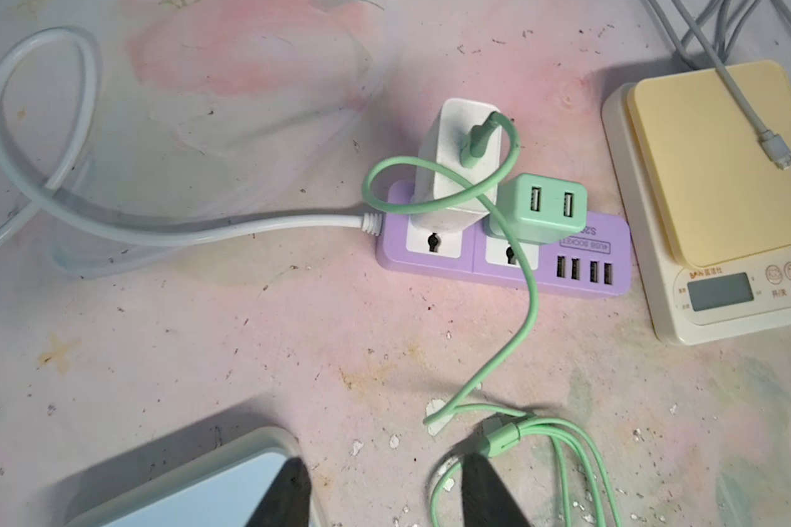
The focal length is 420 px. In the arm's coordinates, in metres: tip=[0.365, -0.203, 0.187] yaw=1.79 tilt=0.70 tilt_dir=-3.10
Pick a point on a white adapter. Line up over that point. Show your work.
White adapter: pixel (462, 113)
Spot straight below the gripper: (344, 373)
Gap right in the picture ≈ 0.051 m
Gap up in the picture ≈ 0.124 m
Picture right, in the arm's axes = (cos(yaw), sin(yaw)) = (cos(1.79), sin(1.79)) = (-0.217, 0.976)
Picture up, in the arm's axes = (-sin(yaw), cos(yaw)) = (-0.976, -0.217)
Move = gap right × picture right + gap up × picture up = 0.051 × (-0.217, 0.976) + 0.124 × (-0.976, -0.217) = (-0.132, 0.023) m
New position = tip + move = (0.365, -0.203) + (-0.132, 0.023) = (0.233, -0.180) m
Length of the move = √((-0.132)² + 0.023²) = 0.134 m
Lined up to begin with (within 0.02 m)? 0.134 ≥ 0.02, so no
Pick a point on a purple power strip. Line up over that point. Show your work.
Purple power strip: pixel (592, 257)
Spot straight below the gripper: (344, 373)
Gap right in the picture ≈ 0.152 m
Gap up in the picture ≈ 0.067 m
Picture right, in the arm's axes = (cos(yaw), sin(yaw)) = (cos(1.79), sin(1.79)) = (-0.217, 0.976)
Picture up, in the arm's axes = (-sin(yaw), cos(yaw)) = (-0.976, -0.217)
Move = gap right × picture right + gap up × picture up = 0.152 × (-0.217, 0.976) + 0.067 × (-0.976, -0.217) = (-0.098, 0.134) m
New position = tip + move = (0.365, -0.203) + (-0.098, 0.134) = (0.267, -0.069) m
Length of the move = √((-0.098)² + 0.134²) = 0.166 m
Lined up to begin with (within 0.02 m)? 0.166 ≥ 0.02, so no
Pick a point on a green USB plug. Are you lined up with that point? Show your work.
Green USB plug: pixel (542, 205)
Spot straight below the gripper: (344, 373)
Gap right in the picture ≈ 0.097 m
Gap up in the picture ≈ 0.085 m
Picture right, in the arm's axes = (cos(yaw), sin(yaw)) = (cos(1.79), sin(1.79)) = (-0.217, 0.976)
Picture up, in the arm's axes = (-sin(yaw), cos(yaw)) = (-0.976, -0.217)
Move = gap right × picture right + gap up × picture up = 0.097 × (-0.217, 0.976) + 0.085 × (-0.976, -0.217) = (-0.104, 0.076) m
New position = tip + move = (0.365, -0.203) + (-0.104, 0.076) = (0.261, -0.127) m
Length of the move = √((-0.104)² + 0.076²) = 0.129 m
Lined up (within 0.02 m)? 0.129 ≥ 0.02, so no
